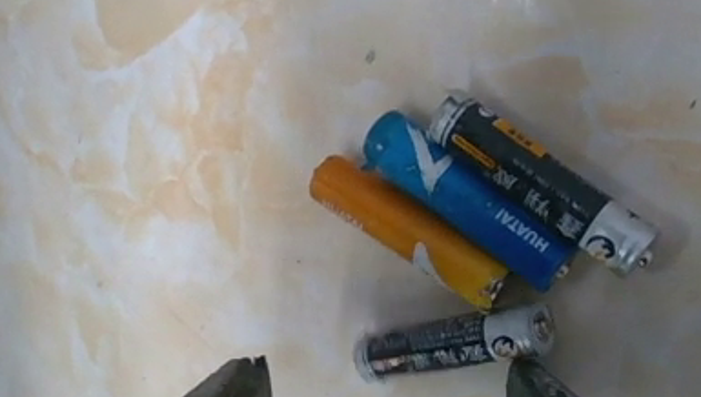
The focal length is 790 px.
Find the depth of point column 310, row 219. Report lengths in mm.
171 millimeters
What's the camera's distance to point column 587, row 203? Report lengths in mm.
126 millimeters
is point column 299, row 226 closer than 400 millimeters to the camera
yes
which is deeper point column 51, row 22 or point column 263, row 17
point column 51, row 22
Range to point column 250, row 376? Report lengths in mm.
129 millimeters
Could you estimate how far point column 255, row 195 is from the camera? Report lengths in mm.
179 millimeters
